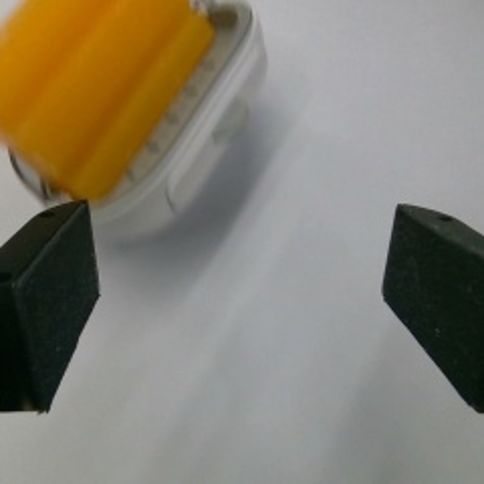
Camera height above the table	208 mm.
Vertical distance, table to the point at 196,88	45 mm.
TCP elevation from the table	108 mm.
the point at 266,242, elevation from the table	0 mm.
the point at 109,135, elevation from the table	55 mm.
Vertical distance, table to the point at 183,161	45 mm.
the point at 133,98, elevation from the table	56 mm.
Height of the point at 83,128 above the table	63 mm.
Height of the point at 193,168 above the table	40 mm.
